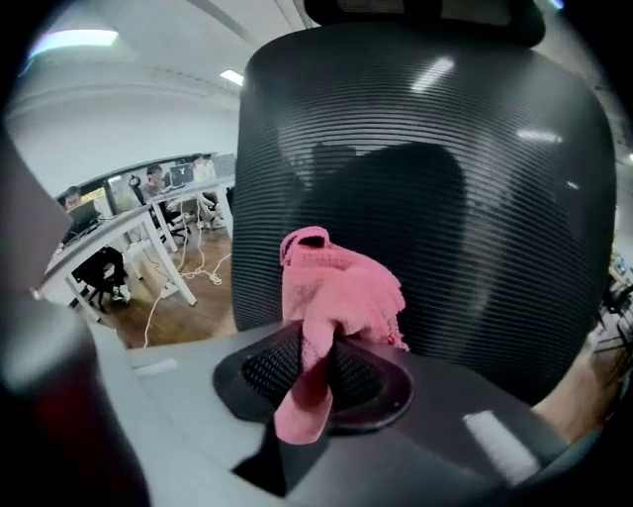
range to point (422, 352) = 10 centimetres.
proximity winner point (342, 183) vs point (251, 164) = Point (342, 183).
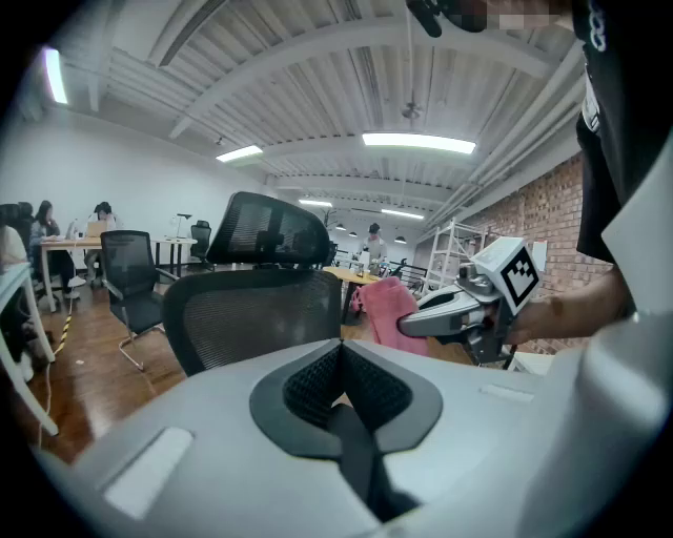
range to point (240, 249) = 30 centimetres.
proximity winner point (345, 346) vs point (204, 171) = Point (345, 346).
